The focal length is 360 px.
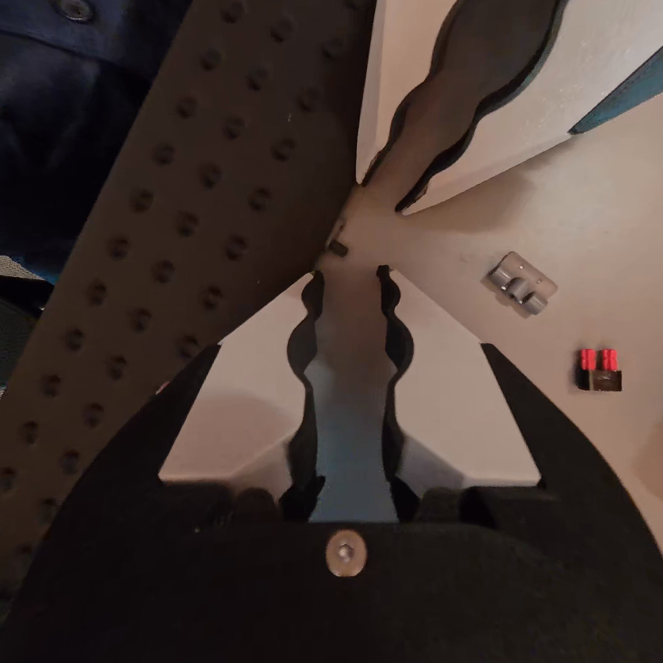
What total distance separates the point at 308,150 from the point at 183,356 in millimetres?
96

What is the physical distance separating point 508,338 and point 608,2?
10.7 cm

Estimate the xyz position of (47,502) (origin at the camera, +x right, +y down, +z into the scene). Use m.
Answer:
(-0.116, 0.069, 0.158)

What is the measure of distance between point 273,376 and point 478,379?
48 millimetres

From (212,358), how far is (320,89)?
0.11 metres

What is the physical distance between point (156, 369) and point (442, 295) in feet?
0.40

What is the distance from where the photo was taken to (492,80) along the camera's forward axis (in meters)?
0.14

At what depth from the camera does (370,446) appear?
0.16m

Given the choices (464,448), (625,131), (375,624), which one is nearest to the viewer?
(375,624)

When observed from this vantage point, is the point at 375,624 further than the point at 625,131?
No

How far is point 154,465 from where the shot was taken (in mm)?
68

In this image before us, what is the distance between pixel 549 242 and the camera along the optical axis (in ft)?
0.46

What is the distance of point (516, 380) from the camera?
82 mm

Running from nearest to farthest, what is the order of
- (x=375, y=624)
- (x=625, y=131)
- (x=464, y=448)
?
(x=375, y=624) → (x=464, y=448) → (x=625, y=131)

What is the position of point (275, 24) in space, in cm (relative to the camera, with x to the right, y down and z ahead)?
(-2.2, -12.5, 13.6)

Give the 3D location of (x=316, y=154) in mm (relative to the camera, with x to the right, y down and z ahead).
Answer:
(-6, -70, 136)

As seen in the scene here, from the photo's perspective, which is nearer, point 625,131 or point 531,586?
point 531,586

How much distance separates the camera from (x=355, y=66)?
0.13 meters

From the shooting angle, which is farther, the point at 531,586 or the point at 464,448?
the point at 464,448

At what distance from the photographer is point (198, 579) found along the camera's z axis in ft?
0.17

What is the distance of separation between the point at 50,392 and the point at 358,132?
164mm

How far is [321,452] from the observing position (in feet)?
0.53

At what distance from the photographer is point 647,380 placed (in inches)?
5.38
